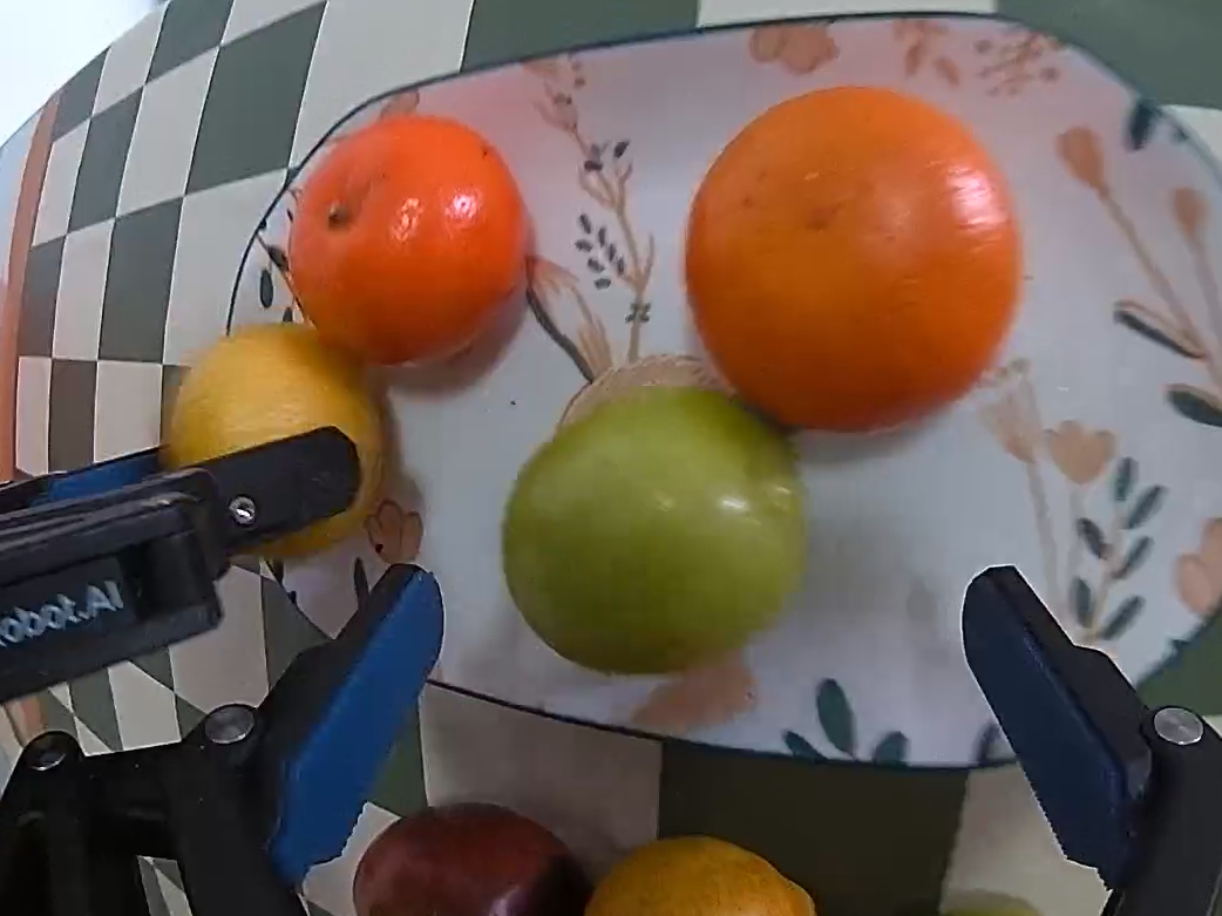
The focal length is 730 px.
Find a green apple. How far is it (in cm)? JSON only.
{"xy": [653, 530], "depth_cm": 11.5}
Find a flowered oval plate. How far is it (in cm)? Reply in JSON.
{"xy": [1152, 237], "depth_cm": 12.8}
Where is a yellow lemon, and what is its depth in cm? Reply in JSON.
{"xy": [272, 401], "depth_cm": 14.5}
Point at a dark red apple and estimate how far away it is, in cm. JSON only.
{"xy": [466, 906], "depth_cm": 13.6}
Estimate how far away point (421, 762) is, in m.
0.195
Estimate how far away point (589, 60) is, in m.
0.161
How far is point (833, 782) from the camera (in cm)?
15.8
